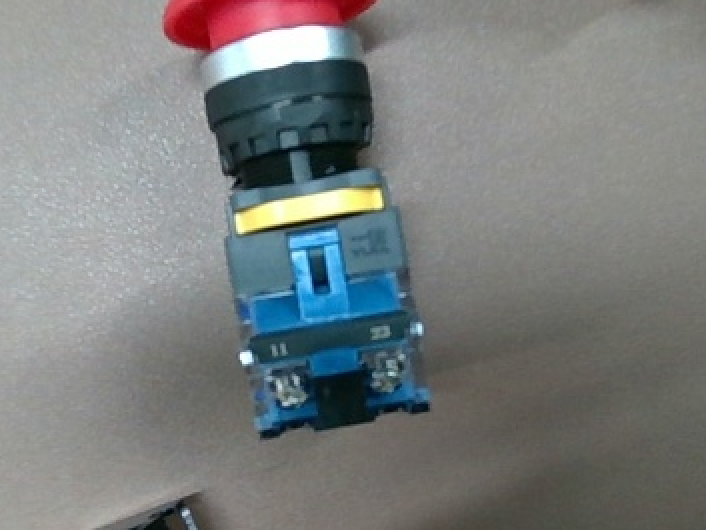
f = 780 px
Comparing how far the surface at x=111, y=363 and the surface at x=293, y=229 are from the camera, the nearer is the surface at x=293, y=229.
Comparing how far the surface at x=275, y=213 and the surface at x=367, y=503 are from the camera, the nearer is the surface at x=275, y=213.
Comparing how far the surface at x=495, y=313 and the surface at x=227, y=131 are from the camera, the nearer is the surface at x=227, y=131.
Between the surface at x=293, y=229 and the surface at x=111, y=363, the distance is 2.3 in.
